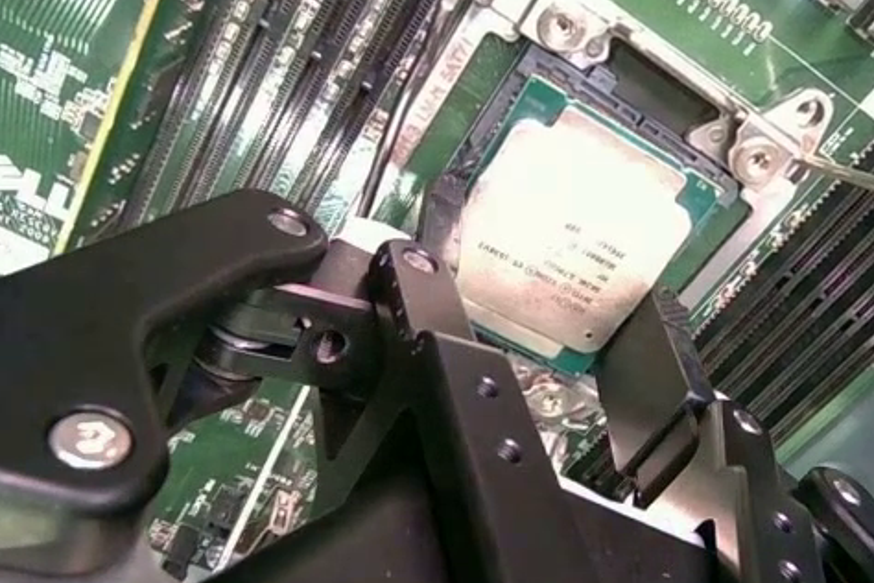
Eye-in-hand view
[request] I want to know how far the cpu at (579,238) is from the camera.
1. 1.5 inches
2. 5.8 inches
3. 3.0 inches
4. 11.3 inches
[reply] 2
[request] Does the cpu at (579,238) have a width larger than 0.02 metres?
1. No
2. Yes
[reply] 2
